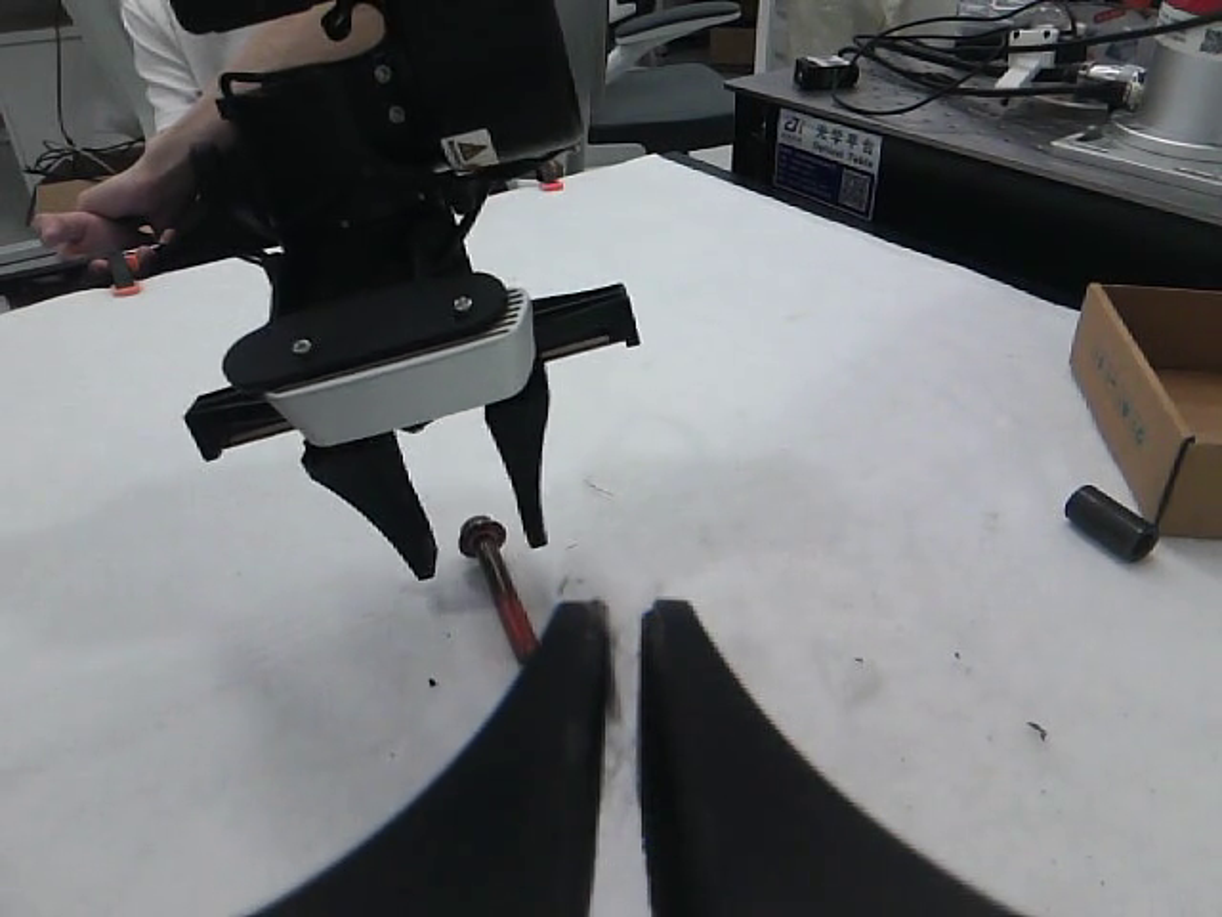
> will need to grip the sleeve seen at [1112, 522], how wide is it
Maybe 2.1 cm.
